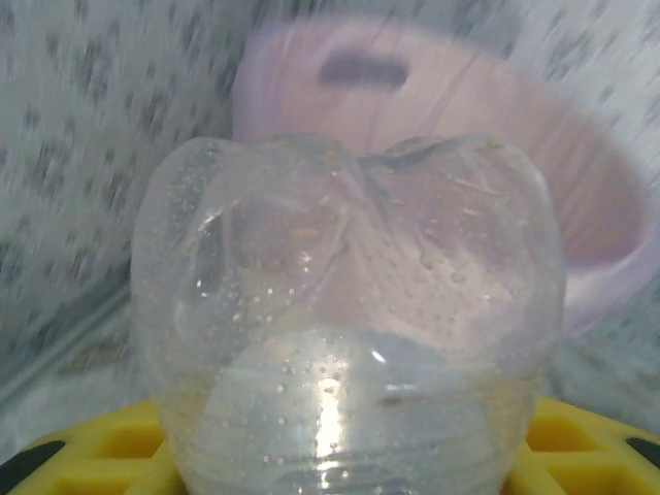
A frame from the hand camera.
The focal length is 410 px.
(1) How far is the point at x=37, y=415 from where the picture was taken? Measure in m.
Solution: 0.350 m
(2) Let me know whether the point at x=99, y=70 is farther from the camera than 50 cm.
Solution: no
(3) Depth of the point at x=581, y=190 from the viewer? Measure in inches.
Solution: 11.9 in
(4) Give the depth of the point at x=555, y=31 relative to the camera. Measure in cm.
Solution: 42.5 cm
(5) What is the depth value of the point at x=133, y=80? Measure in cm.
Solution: 35.3 cm
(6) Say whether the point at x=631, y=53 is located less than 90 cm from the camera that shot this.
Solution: yes
